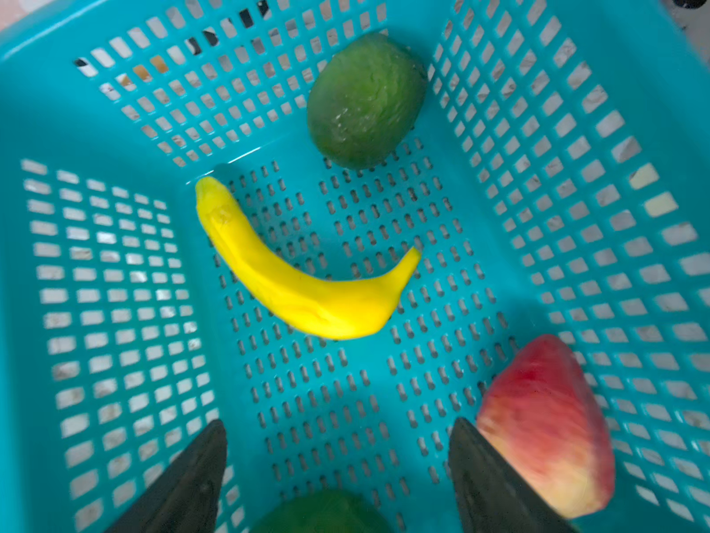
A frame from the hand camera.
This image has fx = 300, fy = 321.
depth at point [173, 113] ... 0.183 m
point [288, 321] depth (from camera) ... 0.168 m
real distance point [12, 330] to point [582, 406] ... 0.240 m
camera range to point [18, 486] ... 0.095 m
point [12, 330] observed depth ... 0.107 m
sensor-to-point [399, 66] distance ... 0.158 m
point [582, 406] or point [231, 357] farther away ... Point [231, 357]
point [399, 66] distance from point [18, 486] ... 0.226 m
